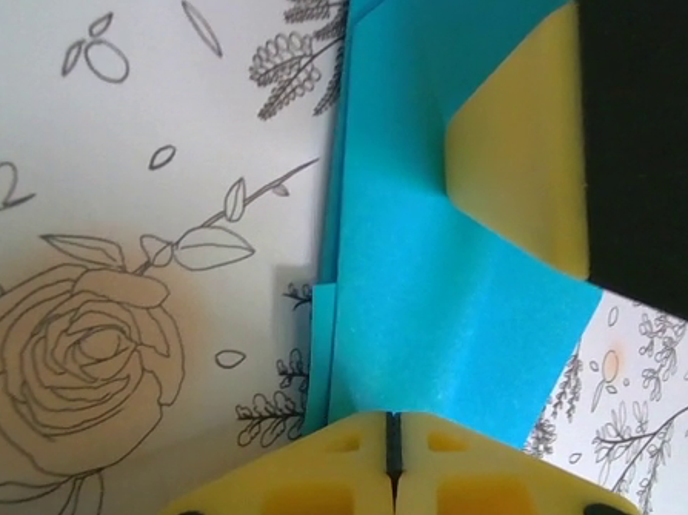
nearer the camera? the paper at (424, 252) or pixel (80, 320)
Pixel (80, 320)
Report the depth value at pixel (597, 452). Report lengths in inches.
6.3 inches
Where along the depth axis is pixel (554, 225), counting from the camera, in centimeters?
7.6 centimeters
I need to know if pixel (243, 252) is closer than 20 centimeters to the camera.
Yes
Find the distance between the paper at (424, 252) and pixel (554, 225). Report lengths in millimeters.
36 millimeters
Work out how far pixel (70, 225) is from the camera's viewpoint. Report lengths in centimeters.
7.4 centimeters
